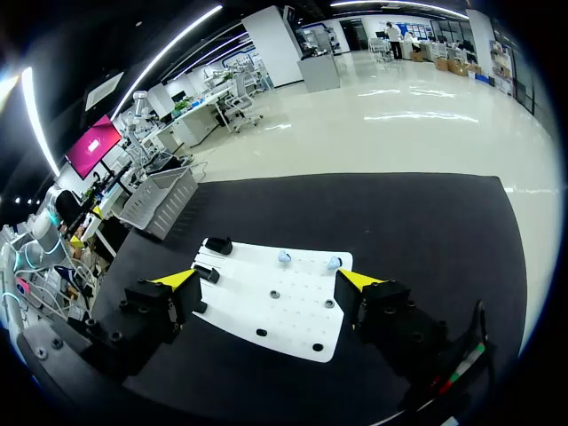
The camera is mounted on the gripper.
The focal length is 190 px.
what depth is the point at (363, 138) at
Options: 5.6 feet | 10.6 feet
5.6 feet
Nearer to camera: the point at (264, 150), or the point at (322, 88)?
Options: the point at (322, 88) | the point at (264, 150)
the point at (264, 150)
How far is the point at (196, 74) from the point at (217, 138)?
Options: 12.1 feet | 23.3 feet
12.1 feet
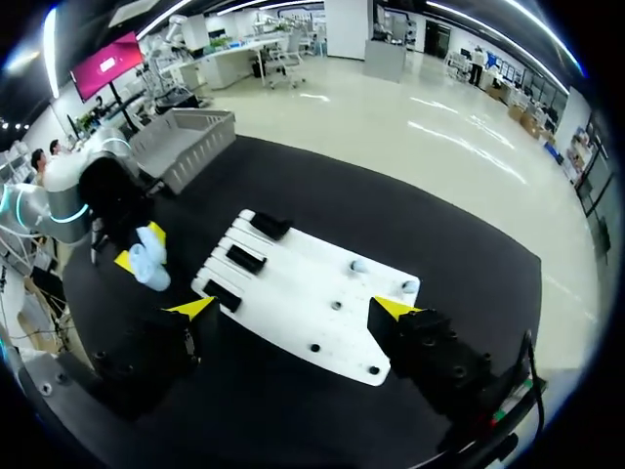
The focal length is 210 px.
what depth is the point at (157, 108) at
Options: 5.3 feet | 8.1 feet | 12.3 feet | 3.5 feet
5.3 feet
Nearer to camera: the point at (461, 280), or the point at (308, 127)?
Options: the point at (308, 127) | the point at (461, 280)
the point at (461, 280)
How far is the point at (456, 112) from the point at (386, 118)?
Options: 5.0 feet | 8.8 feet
5.0 feet
